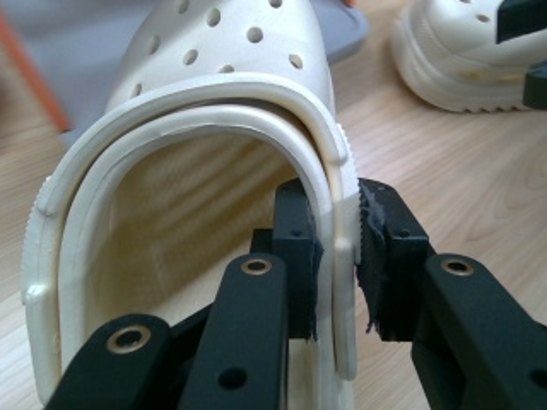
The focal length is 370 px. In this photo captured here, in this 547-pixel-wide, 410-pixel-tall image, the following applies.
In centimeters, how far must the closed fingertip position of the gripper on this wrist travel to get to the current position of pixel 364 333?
12.4

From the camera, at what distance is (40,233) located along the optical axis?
0.306 feet

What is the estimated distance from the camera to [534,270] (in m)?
0.24

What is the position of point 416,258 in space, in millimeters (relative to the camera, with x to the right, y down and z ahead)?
(31, 12, 78)

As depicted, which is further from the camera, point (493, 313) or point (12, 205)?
point (12, 205)

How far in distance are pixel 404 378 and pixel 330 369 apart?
5.09 inches

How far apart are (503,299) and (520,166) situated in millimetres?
264

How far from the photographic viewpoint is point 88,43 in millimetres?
252

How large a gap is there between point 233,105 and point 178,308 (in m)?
0.11

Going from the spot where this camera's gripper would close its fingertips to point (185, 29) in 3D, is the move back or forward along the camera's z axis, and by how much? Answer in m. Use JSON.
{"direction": "forward", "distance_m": 0.033}

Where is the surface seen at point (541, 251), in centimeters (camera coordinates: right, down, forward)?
(18.5, 3.3, 24.4)

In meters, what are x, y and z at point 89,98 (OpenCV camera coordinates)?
(-0.112, -0.066, 0.234)

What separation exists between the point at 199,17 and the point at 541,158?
0.28 m

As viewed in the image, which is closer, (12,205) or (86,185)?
(86,185)

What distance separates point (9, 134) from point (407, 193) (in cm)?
25.0

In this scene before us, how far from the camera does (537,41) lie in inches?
9.46

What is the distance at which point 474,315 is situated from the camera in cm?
5.8

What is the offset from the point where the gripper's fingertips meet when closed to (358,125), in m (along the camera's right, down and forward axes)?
(0.045, -0.060, 0.157)

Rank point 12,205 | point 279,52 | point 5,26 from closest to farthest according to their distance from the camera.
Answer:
point 279,52, point 5,26, point 12,205

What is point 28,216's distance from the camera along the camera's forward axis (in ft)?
0.68

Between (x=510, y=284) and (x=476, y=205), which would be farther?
(x=476, y=205)

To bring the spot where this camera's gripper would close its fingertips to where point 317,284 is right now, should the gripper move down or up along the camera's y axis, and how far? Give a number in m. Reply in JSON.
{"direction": "down", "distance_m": 0.018}

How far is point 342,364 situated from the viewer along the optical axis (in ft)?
0.31

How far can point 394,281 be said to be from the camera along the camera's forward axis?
0.08 metres

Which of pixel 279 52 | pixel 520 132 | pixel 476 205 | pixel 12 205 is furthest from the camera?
pixel 520 132

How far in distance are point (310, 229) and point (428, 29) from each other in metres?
0.23

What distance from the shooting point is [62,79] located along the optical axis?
23.7cm
